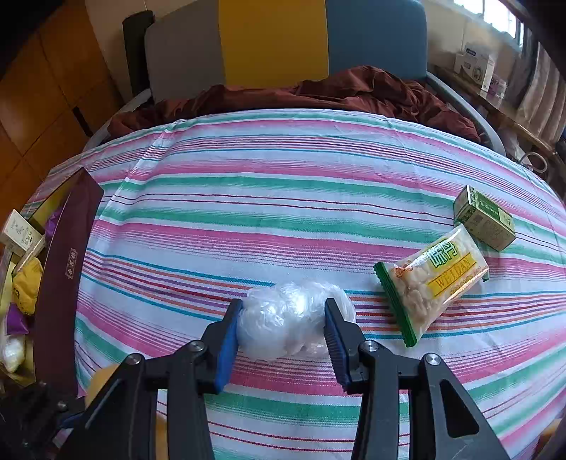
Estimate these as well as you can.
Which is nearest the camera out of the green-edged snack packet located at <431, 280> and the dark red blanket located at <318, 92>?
green-edged snack packet
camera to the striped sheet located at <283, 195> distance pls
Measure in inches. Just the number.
7.4
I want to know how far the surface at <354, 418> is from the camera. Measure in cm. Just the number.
9.8
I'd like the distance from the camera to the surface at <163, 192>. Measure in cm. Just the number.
20.5
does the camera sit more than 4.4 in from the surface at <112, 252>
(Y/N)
Y.
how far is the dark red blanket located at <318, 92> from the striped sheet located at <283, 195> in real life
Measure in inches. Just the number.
12.7
